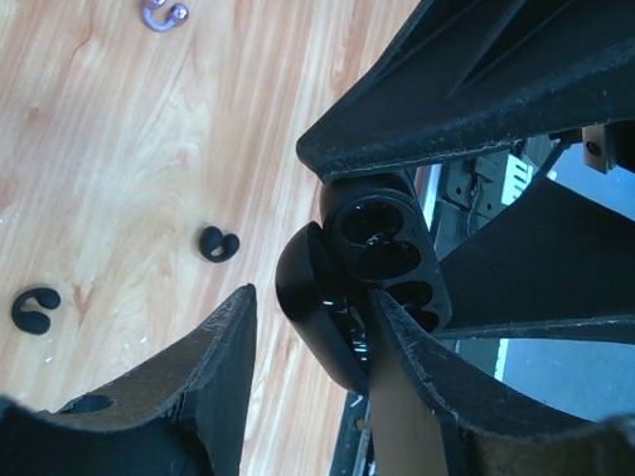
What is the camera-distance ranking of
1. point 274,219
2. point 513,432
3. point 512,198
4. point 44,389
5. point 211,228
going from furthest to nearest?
point 512,198 > point 274,219 > point 211,228 > point 44,389 > point 513,432

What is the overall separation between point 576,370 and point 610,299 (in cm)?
46.0

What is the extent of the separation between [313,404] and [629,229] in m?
0.280

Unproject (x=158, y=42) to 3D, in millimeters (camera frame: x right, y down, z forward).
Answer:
(-104, -128, 352)

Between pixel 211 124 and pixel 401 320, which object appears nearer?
pixel 401 320

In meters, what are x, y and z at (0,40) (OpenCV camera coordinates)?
(-0.179, -0.111, 0.303)

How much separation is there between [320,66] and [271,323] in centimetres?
19.8

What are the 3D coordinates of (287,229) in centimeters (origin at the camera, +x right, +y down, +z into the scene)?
(-2.2, -0.6, 39.5)

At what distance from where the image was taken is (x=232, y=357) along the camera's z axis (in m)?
0.099

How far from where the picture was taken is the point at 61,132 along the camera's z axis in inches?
12.52

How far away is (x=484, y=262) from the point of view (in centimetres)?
17.9

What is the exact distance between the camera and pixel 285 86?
401mm

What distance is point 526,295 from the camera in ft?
0.544

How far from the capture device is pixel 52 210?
1.027 feet

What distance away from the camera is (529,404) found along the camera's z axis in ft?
0.244

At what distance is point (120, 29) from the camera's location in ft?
1.113

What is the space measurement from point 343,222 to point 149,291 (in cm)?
24.3

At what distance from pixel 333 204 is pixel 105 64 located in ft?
0.876

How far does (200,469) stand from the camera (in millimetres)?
71

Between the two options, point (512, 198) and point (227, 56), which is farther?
point (512, 198)

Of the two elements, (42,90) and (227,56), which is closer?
(42,90)

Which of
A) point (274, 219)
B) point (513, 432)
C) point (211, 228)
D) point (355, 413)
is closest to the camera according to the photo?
point (513, 432)

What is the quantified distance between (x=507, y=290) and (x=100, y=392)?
5.03 inches
